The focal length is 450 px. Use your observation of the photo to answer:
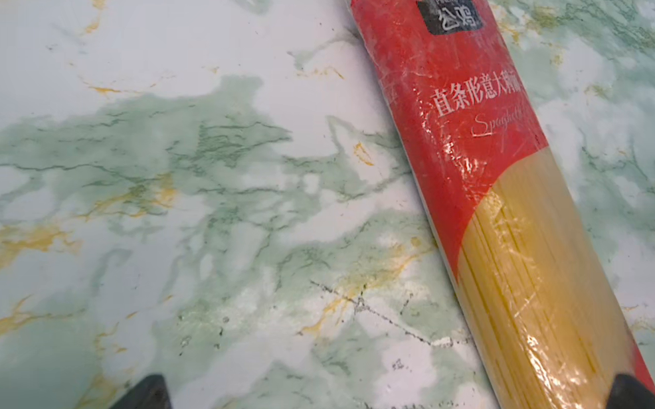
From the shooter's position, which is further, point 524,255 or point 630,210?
point 630,210

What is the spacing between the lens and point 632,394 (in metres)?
0.08

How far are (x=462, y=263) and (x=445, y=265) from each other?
0.01 m

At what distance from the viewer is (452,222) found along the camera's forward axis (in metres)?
0.19

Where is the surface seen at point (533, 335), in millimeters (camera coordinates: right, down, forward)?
(88, 51, 186)

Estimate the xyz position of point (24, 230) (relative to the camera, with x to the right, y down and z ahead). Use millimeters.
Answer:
(-96, 6, 161)

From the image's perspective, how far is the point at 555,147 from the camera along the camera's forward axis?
0.25 meters

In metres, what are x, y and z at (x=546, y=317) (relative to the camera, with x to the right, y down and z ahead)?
(0.095, 0.044, 0.188)

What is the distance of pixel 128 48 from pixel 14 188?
0.196 feet

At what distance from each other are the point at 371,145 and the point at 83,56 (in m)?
0.12

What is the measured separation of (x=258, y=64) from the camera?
0.644 feet

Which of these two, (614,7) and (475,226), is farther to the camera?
(614,7)

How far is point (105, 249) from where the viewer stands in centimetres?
16.8

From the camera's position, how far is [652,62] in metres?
0.30

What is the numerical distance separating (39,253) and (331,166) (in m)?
0.11

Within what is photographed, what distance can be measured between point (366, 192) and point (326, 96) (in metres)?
0.04

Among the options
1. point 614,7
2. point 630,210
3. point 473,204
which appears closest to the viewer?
point 473,204

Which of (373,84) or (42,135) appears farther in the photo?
(373,84)

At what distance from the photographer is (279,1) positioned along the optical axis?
0.20 meters

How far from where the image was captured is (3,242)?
0.16 meters

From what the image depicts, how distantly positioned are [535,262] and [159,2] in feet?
0.62

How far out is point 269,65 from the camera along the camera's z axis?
198 mm

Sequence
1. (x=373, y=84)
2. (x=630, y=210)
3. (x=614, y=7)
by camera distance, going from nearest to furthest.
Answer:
(x=373, y=84)
(x=630, y=210)
(x=614, y=7)
